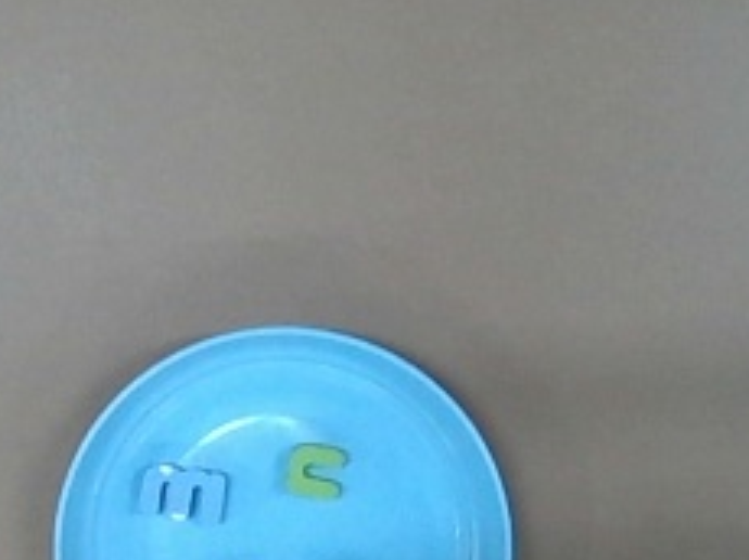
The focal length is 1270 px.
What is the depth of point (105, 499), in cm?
56.2
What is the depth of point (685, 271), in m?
0.560
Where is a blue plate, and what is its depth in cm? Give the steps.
Pixel: (281, 525)
Edge pixels: (56, 551), (509, 551)
Size in pixels = 509 - 56 = 453 px
Physical size ≈ 19.9 cm
Depth = focal length * physical size / size in pixels = 1270 * 19.9 / 453 = 55.8 cm
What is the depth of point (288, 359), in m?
0.554
